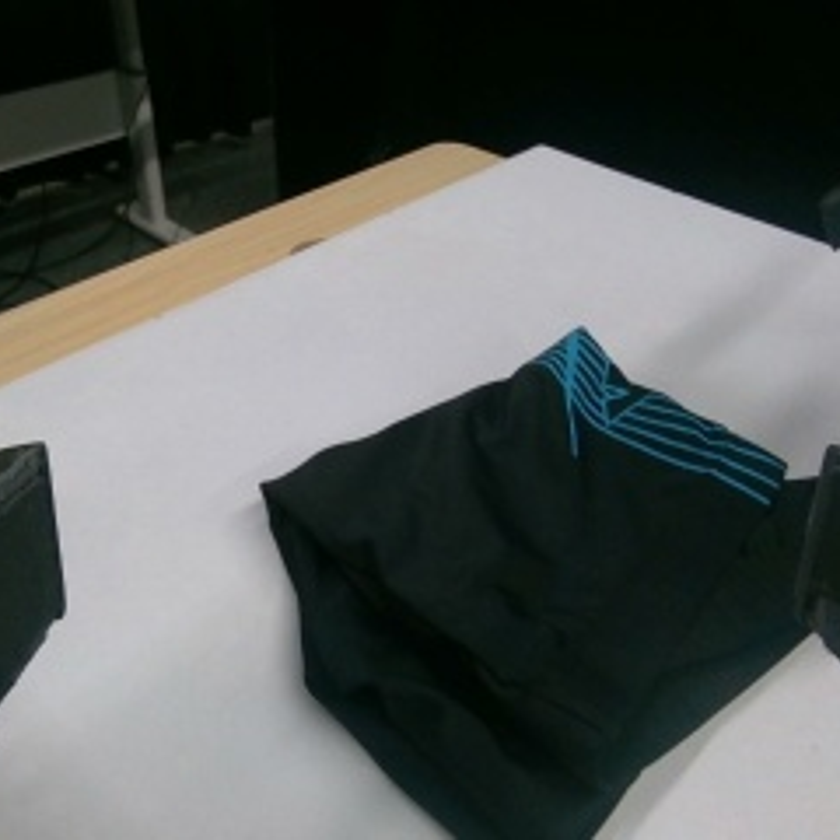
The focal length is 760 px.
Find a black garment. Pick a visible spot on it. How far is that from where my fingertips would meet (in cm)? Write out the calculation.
Where the fingertips would meet: at (425, 470), depth: about 11.4 cm
Black garment: at (537, 544), depth: about 29.9 cm
Forward = object depth - fingertip depth = 29.9 - 11.4 = 18.5 cm
Right of the fingertips: about 6.0 cm
Down from the fingertips: about 4.1 cm
Distance = sqrt(forward^2 + right^2 + down^2) = sqrt(18.5^2 + 6.0^2 + 4.1^2) = 19.9 cm
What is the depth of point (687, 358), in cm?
42.8
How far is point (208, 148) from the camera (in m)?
2.297
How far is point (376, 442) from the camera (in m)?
0.331
